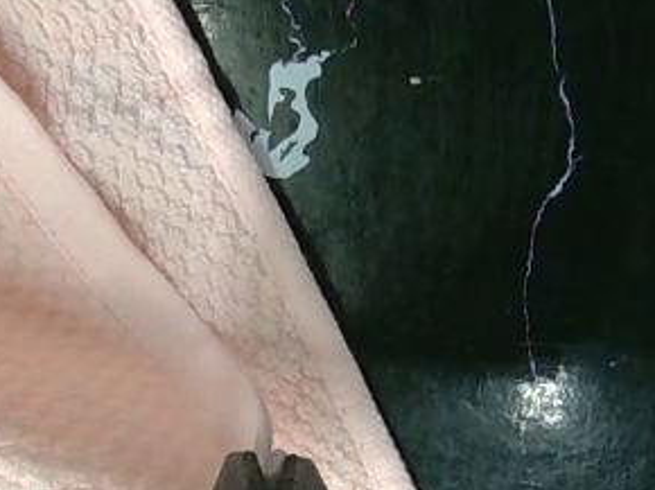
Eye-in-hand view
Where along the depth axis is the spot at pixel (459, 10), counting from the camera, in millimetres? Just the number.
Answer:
146
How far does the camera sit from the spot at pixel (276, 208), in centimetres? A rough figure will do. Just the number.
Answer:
16
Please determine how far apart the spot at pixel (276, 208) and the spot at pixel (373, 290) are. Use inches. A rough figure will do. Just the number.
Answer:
1
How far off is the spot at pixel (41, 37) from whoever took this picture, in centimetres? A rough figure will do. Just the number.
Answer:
16
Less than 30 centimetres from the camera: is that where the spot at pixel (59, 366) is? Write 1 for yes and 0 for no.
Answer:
1
